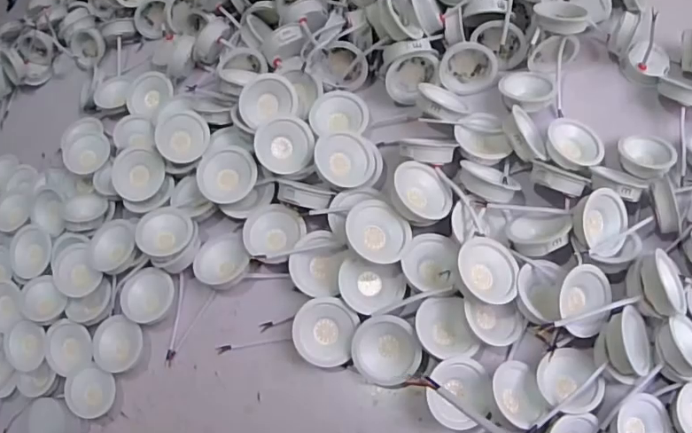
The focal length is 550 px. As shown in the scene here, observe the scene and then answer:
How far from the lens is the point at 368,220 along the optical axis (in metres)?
0.578

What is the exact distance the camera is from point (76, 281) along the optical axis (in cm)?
63.7

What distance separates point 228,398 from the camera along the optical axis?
0.586m

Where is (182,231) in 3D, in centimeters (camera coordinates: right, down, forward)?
(-19.9, 1.4, 63.6)

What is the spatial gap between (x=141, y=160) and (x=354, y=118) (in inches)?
11.16

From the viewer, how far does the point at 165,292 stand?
63.2 centimetres

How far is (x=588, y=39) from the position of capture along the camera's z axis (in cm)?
67.5

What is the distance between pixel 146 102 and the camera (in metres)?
0.754

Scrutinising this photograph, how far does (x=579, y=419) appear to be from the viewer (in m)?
0.472

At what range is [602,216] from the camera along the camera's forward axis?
0.539 m

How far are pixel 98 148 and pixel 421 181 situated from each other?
45.6 cm

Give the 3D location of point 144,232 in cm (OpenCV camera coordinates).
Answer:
(-24.2, 1.5, 61.9)

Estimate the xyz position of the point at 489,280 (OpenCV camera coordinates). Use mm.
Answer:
(144, 65, 533)

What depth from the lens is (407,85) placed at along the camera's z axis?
26.47 inches
